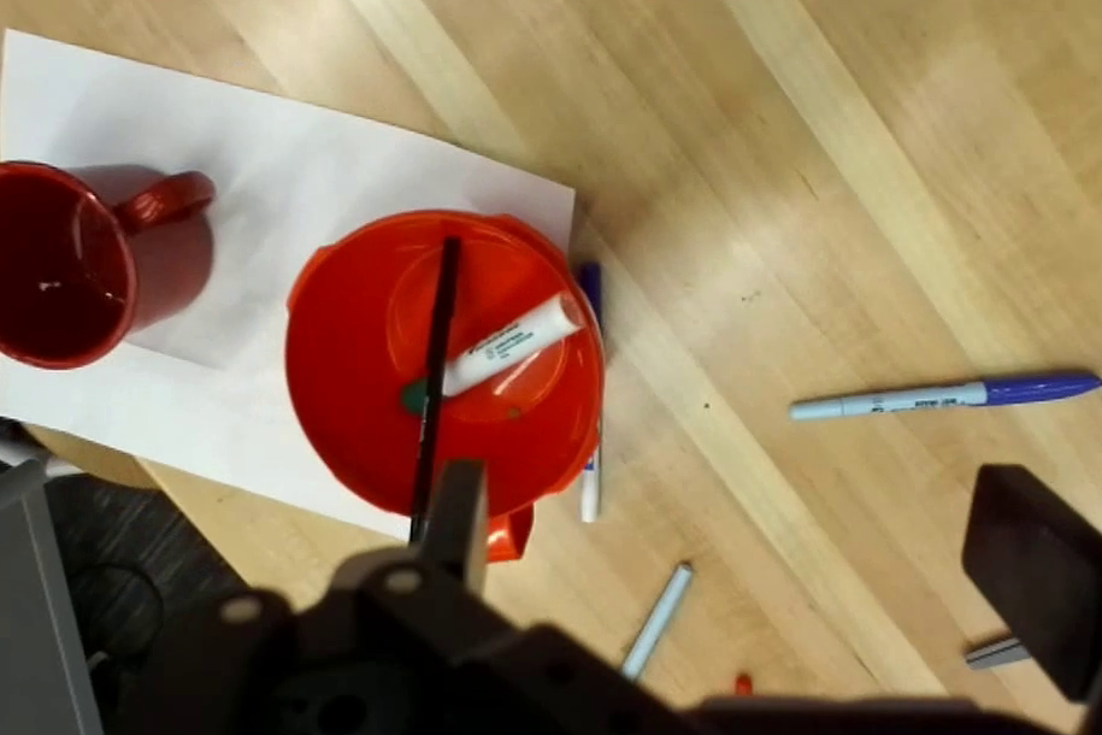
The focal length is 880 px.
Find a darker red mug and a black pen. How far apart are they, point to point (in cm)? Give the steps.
Darker red mug: at (39, 265), depth ≈ 44.6 cm
Black pen: at (440, 324), depth ≈ 41.5 cm
Gap across the image ≈ 20.9 cm
Depth gap = 44.6 - 41.5 = 3.1 cm
Total distance = √(gap across the image² + depth gap²) = √(20.9² + 3.1²) = 21.1 cm
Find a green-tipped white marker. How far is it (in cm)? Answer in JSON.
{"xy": [516, 346], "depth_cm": 39.1}
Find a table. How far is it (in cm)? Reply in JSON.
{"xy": [712, 204], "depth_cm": 41.8}
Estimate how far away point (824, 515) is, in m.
0.457
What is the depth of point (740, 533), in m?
0.467
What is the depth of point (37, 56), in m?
0.441
